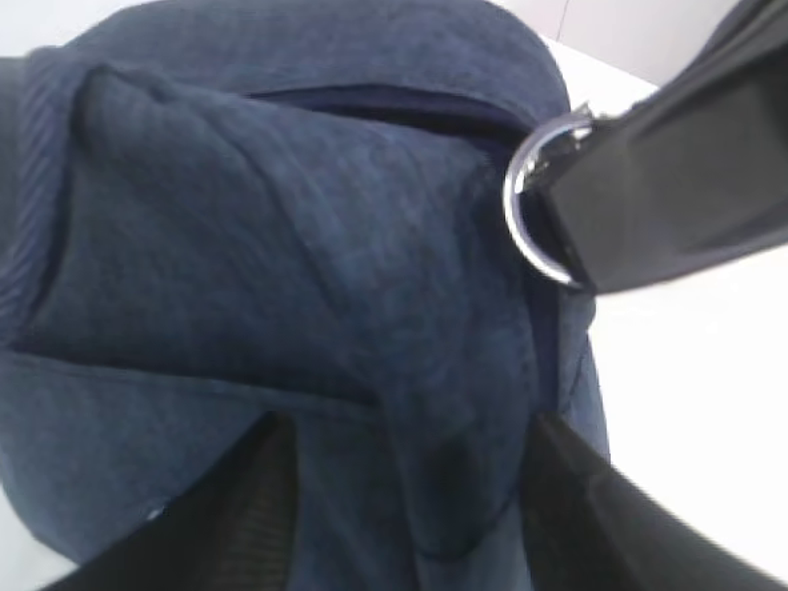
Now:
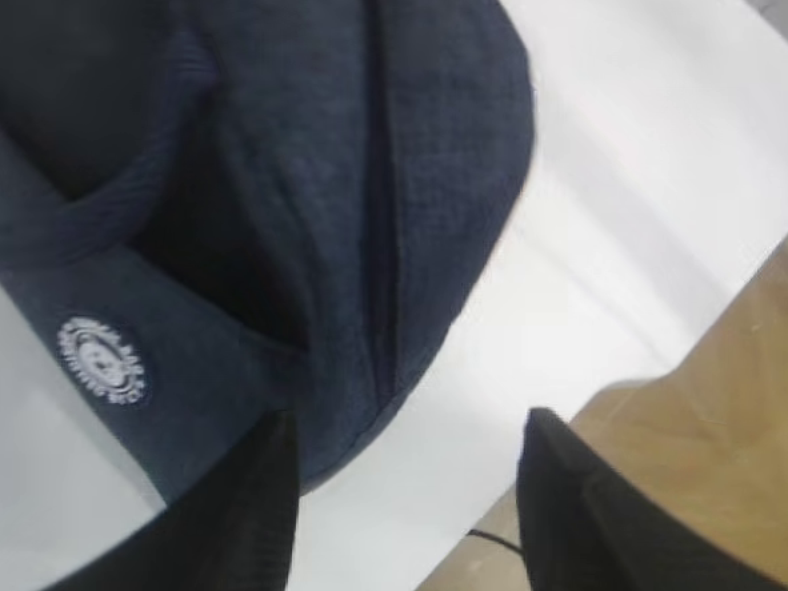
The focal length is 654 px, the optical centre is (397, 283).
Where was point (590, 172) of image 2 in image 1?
[755, 401]
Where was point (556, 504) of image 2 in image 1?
on the gripper
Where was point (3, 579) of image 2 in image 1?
out of view
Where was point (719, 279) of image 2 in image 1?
out of view
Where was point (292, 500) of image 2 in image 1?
on the gripper
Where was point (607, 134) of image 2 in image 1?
[761, 349]
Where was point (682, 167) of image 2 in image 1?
out of view
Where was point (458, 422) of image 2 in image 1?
out of view
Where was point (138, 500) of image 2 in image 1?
out of view
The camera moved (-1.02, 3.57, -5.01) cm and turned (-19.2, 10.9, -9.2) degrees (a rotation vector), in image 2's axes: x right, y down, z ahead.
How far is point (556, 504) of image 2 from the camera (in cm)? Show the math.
In image 1: it moves with the camera, so can't triangulate
Depth by eye ~ 9.5 cm
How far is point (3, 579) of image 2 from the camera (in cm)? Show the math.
In image 1: out of view, so can't triangulate
Depth by eye ~ 24.3 cm
